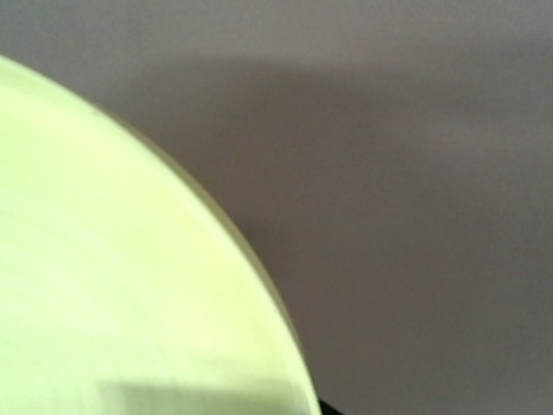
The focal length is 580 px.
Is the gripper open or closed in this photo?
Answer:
Can't tell from this view
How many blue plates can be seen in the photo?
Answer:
There are no blue plates in the photo.
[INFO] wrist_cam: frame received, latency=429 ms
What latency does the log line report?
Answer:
429 ms
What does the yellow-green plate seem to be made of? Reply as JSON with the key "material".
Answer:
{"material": "unclear, perhaps ceramic or plastic"}
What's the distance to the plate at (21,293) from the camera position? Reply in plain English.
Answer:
From where the picture was taken, the plate at (21,293) is about 162 millimetres away.
